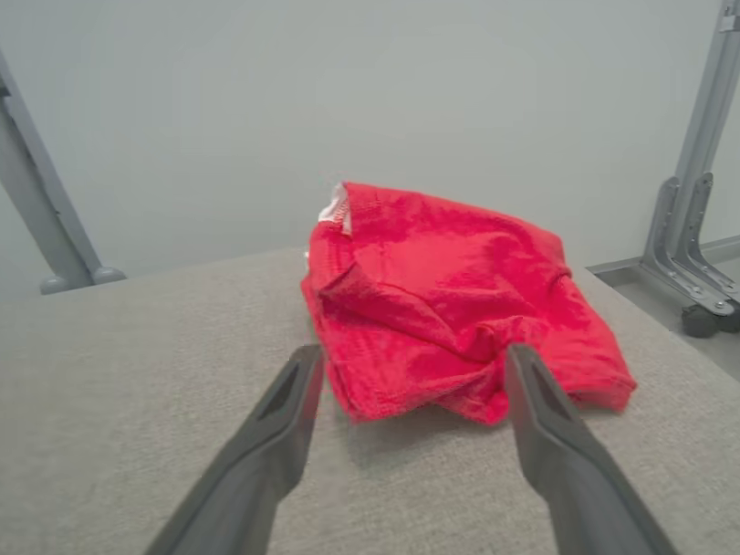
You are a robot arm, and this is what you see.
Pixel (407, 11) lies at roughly 597 millimetres from the camera.
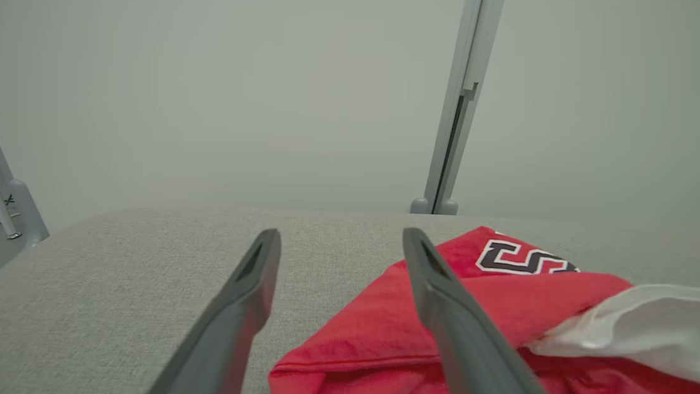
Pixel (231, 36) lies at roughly 593 millimetres from the camera.
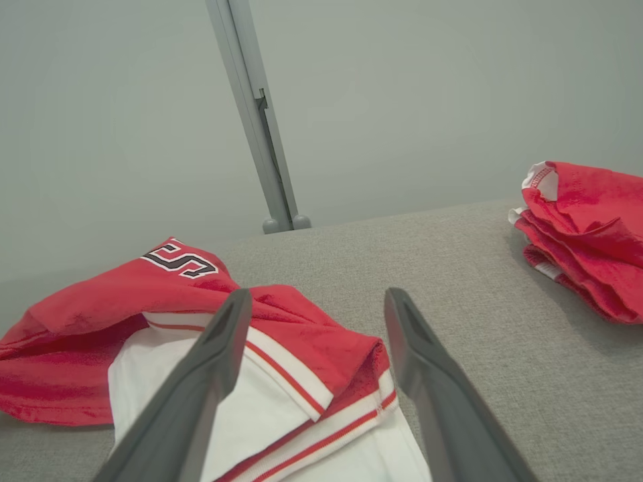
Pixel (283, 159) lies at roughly 704 millimetres from the camera.
